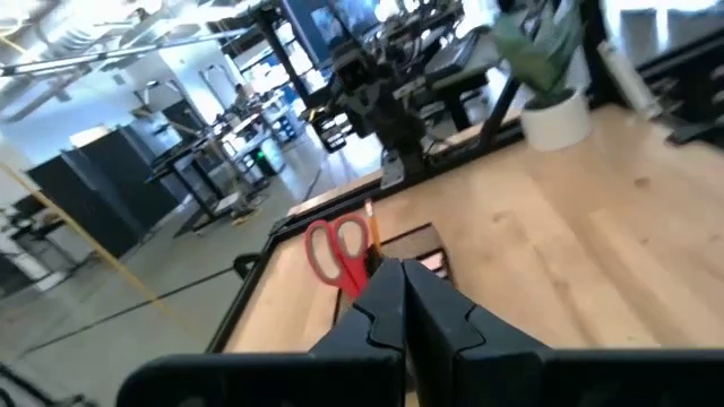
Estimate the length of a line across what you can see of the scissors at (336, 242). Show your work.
Real size ≈ 6.9 cm
Opposite edges: (336, 219), (336, 285)
Size in pixels = 285 - 219 = 66 px
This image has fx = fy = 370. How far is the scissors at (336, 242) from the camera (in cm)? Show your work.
Distance from the camera = focal length × real size / size in pixels = 370 × 6.9 / 66 = 38.7 cm
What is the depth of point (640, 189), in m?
0.427
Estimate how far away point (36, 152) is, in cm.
441.1
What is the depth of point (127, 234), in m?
4.915
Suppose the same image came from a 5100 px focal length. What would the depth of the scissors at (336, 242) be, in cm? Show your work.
Distance from the camera = focal length × real size / size in pixels = 5100 × 6.9 / 66 = 533.2 cm
